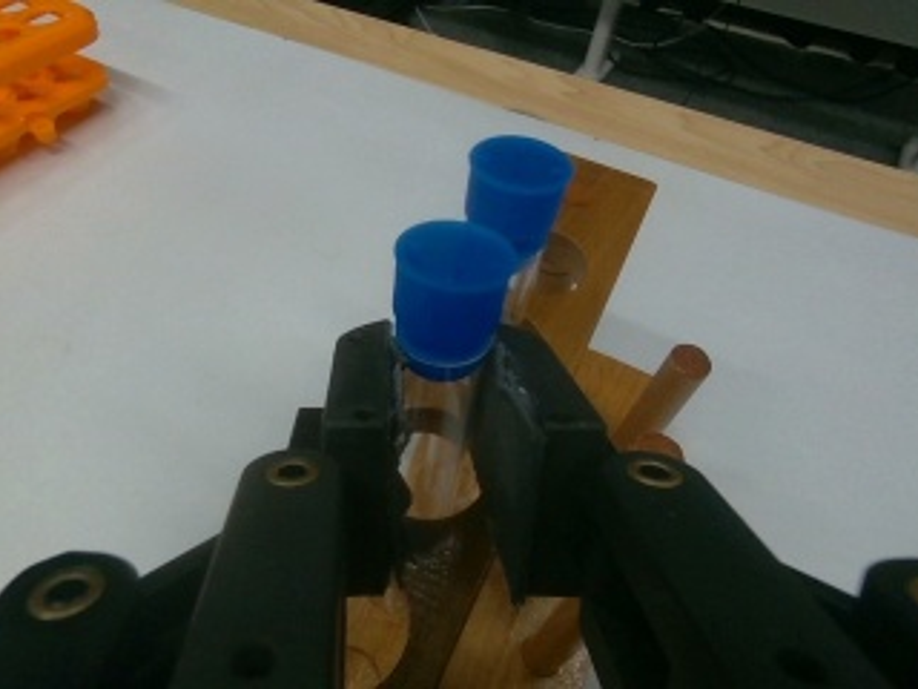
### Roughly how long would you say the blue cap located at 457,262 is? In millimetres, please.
20 mm

